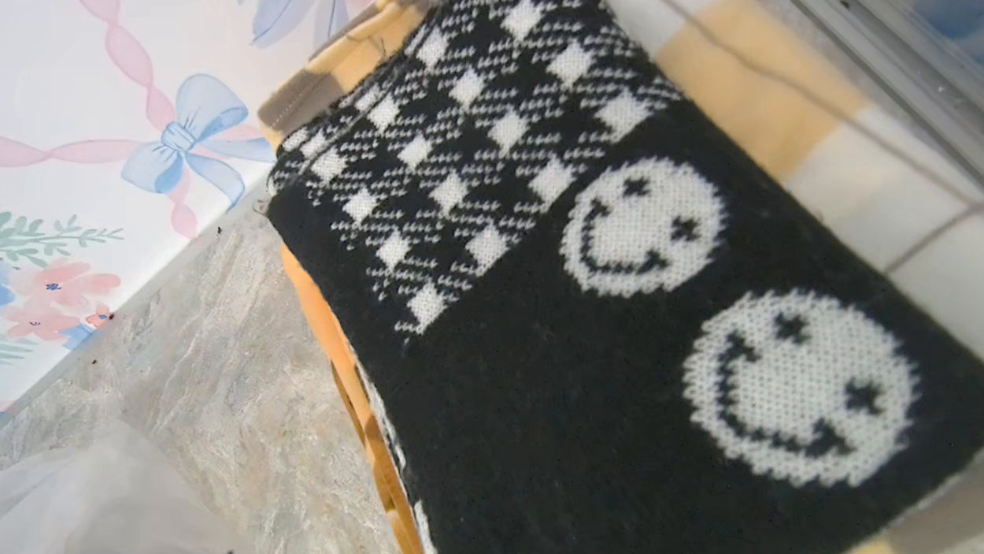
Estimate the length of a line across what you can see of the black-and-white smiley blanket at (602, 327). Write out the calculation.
Actual size ≈ 20.3 cm
Edge pixels: (415, 513), (762, 171)
Size in the image = √((762 − 415)² + (513 − 171)²) = 487 px
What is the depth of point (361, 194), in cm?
30.9
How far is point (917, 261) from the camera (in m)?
0.207
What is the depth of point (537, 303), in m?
0.235
